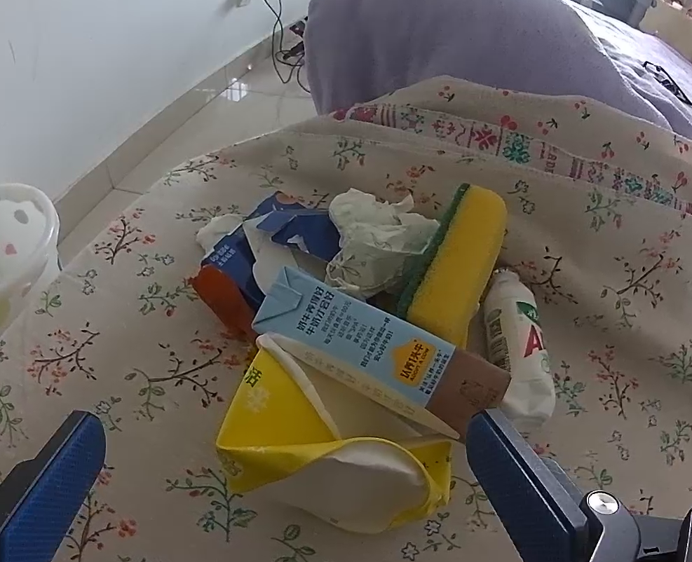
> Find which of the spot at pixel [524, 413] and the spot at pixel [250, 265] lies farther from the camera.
The spot at pixel [250, 265] sits farther back.
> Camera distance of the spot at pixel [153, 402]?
Roughly 0.230 m.
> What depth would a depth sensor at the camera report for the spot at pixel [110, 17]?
I'd estimate 0.658 m.
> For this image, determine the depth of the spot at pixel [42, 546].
It's 0.059 m away.
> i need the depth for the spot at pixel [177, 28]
That's 0.895 m.
